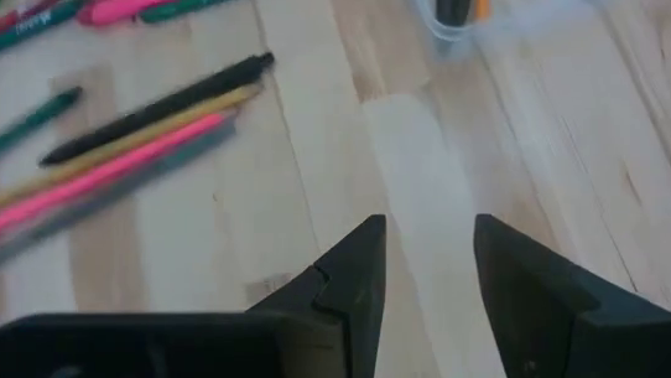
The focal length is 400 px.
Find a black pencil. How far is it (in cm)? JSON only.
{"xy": [242, 73], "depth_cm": 23.5}
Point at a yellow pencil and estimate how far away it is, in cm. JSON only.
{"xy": [88, 160], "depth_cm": 22.7}
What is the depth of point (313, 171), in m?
0.228
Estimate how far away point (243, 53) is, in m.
0.245
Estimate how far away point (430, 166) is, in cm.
22.7
